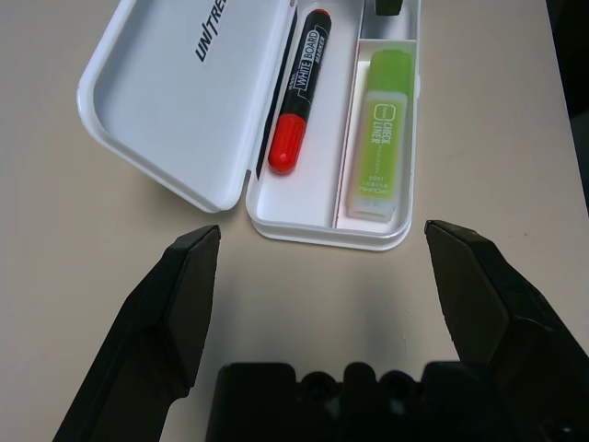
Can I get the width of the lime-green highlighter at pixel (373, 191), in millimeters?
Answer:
24 millimeters
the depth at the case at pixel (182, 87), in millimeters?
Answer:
That's 179 millimeters.
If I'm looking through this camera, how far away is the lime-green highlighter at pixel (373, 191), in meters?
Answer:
The depth is 0.192 meters.
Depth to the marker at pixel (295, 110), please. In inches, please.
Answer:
8.4 inches or so.
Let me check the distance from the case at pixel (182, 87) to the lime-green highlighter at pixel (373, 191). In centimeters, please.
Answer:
~11.0 centimeters
